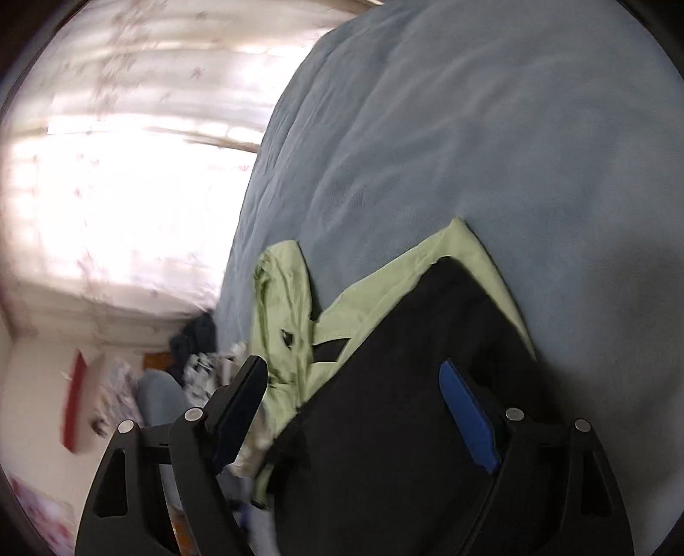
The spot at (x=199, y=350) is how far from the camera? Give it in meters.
1.52
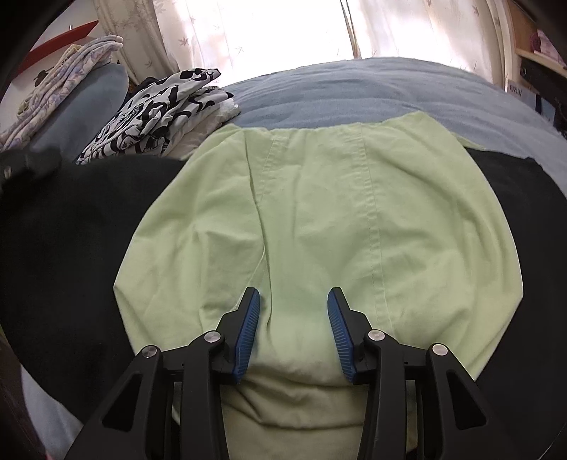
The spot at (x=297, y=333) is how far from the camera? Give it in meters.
0.11
